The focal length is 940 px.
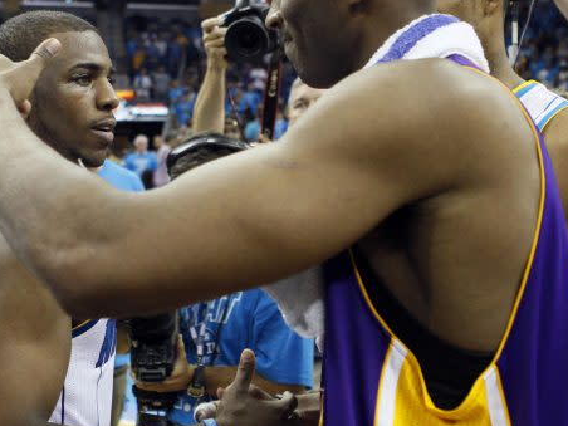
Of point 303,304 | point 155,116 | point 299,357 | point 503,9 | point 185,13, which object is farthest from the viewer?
point 185,13

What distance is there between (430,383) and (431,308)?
0.10 m

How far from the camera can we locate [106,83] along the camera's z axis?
2.20 meters

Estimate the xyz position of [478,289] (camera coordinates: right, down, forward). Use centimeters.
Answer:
(25, 10, 121)

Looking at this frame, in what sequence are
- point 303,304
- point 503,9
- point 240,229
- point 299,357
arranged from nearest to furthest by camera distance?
1. point 240,229
2. point 303,304
3. point 503,9
4. point 299,357

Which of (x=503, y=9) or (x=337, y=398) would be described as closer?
(x=337, y=398)

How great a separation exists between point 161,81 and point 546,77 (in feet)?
36.4

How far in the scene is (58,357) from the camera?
1603 mm

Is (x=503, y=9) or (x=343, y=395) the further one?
(x=503, y=9)

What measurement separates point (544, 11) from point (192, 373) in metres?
24.8

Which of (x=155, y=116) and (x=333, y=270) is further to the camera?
(x=155, y=116)

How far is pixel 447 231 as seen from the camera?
120 cm

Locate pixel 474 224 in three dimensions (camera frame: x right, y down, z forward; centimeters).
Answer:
(24, 1, 119)

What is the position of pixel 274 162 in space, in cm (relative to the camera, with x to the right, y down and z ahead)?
(-1, -6, 112)

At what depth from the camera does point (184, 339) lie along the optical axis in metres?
2.98

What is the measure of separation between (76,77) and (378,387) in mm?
1206

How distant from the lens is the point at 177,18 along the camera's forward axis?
3209 centimetres

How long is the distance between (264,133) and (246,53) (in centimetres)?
61

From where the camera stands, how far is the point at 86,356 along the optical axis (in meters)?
1.86

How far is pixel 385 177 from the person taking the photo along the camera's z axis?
114 centimetres

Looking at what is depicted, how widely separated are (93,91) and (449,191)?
120 cm

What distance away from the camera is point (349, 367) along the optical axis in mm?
1263

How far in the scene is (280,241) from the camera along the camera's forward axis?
1.11 meters
